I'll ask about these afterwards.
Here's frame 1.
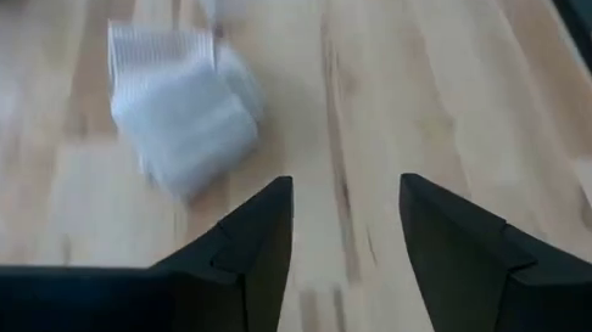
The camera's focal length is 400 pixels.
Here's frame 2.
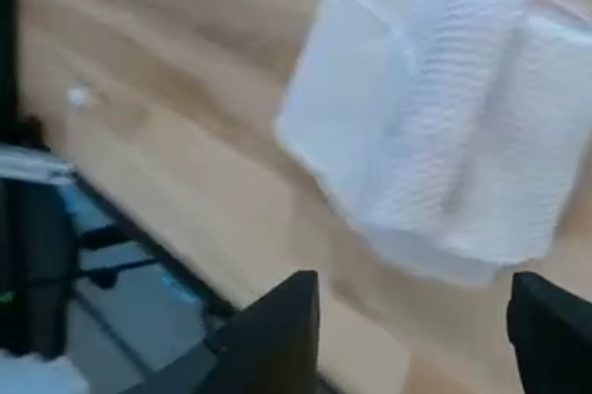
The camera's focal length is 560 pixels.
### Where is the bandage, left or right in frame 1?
left

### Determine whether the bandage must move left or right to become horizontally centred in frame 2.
left

